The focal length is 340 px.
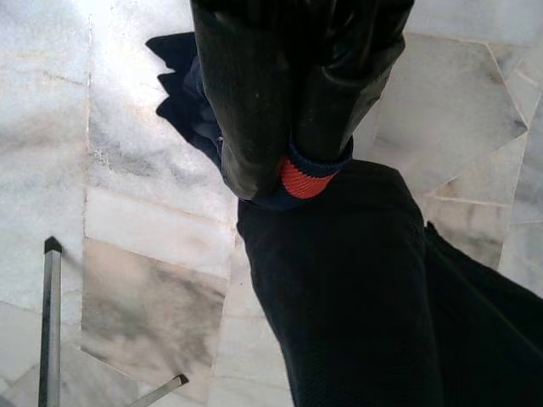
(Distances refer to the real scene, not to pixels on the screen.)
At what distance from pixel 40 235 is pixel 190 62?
1.455 feet

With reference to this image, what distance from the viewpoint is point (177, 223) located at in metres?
0.66

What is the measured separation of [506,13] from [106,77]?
2.269 feet

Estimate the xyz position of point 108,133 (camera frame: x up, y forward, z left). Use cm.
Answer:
(13.8, 60.4, 28.9)

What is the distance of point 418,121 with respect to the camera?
0.62 m

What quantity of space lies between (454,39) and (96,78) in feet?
2.04

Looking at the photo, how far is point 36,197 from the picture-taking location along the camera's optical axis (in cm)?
63.6

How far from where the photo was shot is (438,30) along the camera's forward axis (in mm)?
575

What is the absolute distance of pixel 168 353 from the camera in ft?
2.53

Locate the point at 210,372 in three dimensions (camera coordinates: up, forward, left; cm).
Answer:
(-38.1, 79.5, 13.9)

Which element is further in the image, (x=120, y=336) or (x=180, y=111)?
(x=120, y=336)

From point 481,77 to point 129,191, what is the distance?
679 mm

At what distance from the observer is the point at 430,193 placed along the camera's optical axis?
673mm

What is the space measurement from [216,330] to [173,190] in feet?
1.09

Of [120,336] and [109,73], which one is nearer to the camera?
[109,73]

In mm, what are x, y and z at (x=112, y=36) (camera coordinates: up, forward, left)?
(288, 555, 260)

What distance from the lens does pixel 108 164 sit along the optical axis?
621 millimetres

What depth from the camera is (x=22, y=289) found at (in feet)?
2.29

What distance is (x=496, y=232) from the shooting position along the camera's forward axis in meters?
0.71

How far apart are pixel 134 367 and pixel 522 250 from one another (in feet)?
2.98
